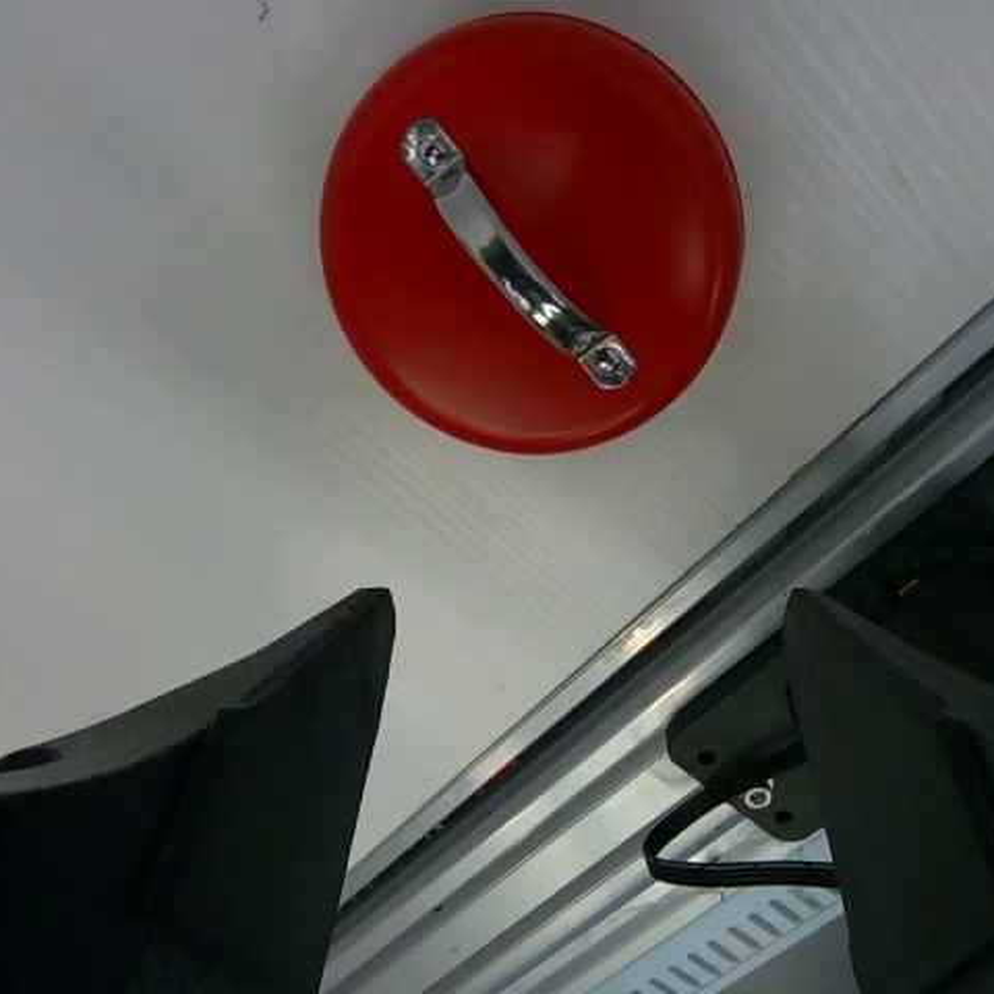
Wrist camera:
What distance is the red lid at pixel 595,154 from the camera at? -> Roughly 7in
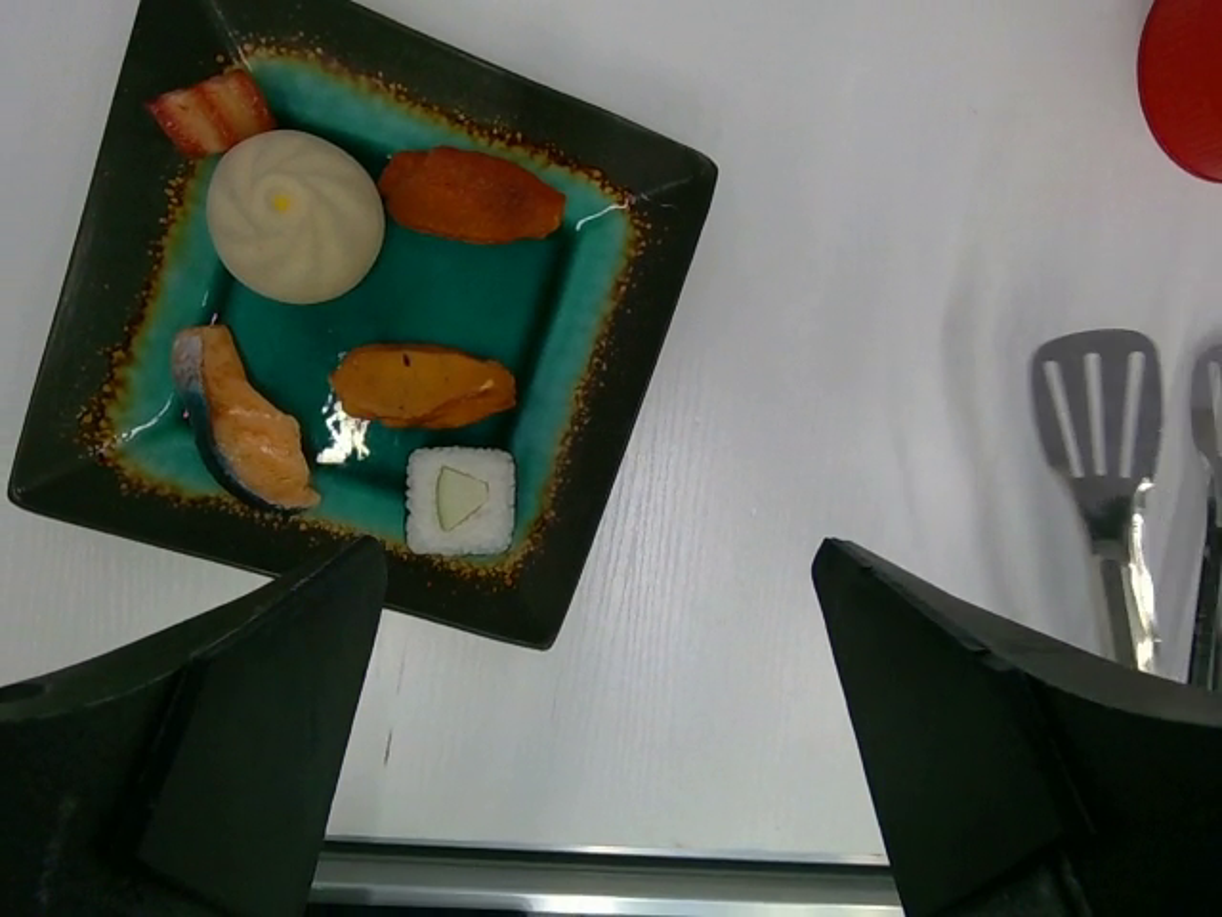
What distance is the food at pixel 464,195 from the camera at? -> Roughly 11in
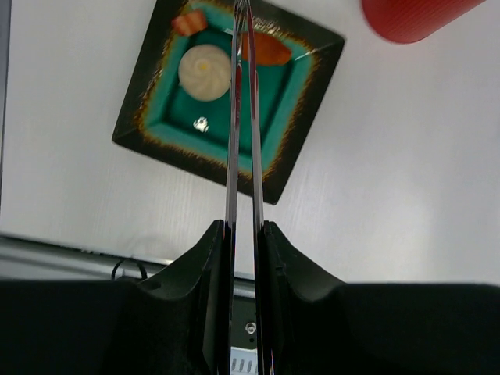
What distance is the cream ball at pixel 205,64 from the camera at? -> Roughly 12in
